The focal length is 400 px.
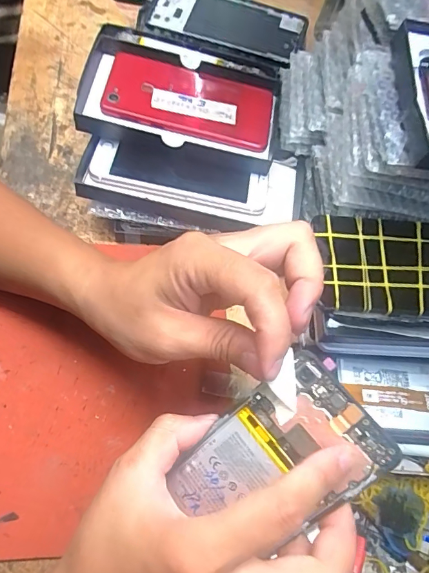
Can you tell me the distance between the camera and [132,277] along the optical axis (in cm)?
22.2

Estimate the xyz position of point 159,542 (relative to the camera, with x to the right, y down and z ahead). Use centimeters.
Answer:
(-2.4, 11.2, 15.4)

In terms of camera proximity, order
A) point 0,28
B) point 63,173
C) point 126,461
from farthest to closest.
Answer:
point 0,28
point 63,173
point 126,461

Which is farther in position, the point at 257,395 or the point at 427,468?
the point at 427,468

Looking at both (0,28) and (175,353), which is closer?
(175,353)

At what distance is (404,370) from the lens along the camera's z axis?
1.067 ft

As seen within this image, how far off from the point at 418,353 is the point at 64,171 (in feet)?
1.151

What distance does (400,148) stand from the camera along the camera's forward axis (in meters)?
0.282

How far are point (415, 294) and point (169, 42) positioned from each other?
1.137 feet

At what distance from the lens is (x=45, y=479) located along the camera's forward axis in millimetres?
262

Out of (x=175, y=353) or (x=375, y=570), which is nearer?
(x=175, y=353)

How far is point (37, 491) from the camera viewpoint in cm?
25.6

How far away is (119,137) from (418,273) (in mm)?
269

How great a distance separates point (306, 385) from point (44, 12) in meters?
0.500

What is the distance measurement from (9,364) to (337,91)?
345mm

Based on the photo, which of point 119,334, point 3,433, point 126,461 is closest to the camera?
point 126,461

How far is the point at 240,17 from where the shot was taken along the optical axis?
1.585 feet

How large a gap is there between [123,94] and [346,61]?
0.189 meters

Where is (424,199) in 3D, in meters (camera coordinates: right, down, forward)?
(0.153, -0.058, 0.329)

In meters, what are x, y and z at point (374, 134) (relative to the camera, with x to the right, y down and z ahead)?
(0.102, -0.093, 0.297)

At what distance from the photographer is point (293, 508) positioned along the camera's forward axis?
0.154 meters

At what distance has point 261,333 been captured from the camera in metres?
0.187

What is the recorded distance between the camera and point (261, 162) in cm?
38.3
